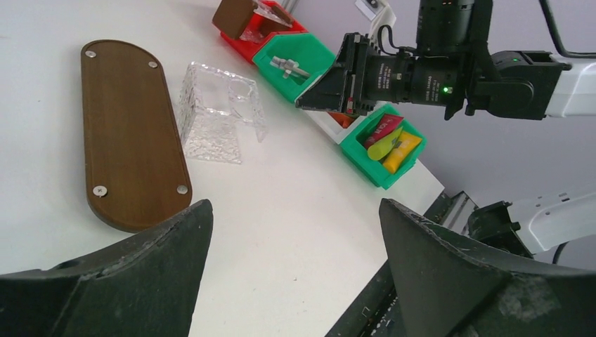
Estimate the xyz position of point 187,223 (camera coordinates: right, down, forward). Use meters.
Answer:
(-0.043, 0.021, 0.115)

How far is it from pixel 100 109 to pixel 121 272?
350mm

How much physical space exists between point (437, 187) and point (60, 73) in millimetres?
741

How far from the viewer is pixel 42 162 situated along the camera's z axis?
0.31 meters

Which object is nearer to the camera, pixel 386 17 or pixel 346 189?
pixel 386 17

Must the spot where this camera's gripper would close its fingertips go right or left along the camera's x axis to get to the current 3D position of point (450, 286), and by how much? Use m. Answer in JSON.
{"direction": "right", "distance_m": 0.042}

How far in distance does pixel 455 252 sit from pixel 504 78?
1.009 feet

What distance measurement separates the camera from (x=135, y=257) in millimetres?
80

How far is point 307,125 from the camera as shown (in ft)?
1.97

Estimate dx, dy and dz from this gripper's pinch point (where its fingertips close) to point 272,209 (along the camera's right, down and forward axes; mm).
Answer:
(-36, 38, 273)

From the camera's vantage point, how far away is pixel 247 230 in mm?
382

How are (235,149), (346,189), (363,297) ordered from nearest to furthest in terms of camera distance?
(363,297) < (235,149) < (346,189)

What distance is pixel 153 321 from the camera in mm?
88

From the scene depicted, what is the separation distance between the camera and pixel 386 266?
0.47m

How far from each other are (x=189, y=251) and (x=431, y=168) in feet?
2.60

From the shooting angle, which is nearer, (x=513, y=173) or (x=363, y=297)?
(x=363, y=297)

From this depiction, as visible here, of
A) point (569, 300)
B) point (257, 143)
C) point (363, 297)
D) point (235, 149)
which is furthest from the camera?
point (257, 143)

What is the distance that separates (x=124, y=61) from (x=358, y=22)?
61.9 cm

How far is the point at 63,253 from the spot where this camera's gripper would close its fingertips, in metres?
0.25

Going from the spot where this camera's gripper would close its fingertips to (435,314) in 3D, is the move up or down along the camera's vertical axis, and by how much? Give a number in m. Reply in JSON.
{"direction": "down", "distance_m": 0.026}

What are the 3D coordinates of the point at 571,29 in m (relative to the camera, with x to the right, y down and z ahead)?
(0.519, -0.267, 0.572)

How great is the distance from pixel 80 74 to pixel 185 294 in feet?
1.38

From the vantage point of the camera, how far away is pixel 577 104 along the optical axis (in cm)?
30.4

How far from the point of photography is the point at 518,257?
77mm

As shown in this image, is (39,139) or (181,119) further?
(181,119)

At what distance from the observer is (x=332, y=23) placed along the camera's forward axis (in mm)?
858

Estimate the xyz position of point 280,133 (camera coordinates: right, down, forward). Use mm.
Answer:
(-34, -64, 539)
